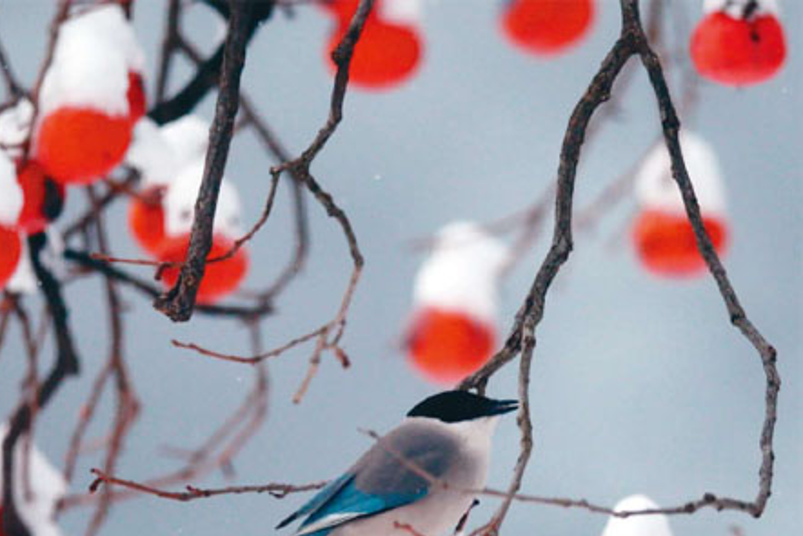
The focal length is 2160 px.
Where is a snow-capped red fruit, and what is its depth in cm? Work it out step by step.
Pixel: (673, 242)
Opposite edges: (633, 237), (723, 249)
Apparent span = sqrt((723 - 633)^2 + (249 - 237)^2) = 91 px
True span ≈ 7.2 cm
Distance = focal length * true span / apparent span = 2160 * 7.2 / 91 = 170.9 cm
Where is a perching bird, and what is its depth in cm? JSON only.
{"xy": [378, 500], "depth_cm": 125.0}
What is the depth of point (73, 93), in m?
1.421
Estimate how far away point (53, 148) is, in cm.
142.5
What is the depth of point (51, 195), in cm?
147.6
